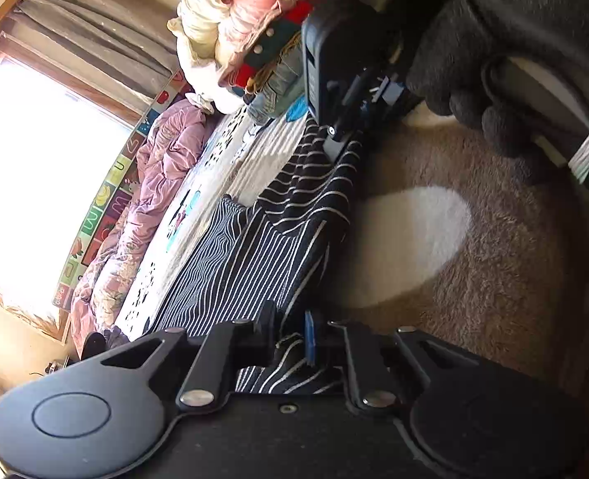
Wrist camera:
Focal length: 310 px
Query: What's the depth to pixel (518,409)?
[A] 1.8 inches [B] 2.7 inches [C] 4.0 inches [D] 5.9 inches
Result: [A] 1.8 inches
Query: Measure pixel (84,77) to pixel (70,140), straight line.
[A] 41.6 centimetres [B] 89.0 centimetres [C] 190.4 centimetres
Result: [A] 41.6 centimetres
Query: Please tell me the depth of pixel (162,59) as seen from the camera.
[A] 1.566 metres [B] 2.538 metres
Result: [A] 1.566 metres
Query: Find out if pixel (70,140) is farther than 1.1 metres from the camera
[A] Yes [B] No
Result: [A] Yes
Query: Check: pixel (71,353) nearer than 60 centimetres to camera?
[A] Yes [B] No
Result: [B] No
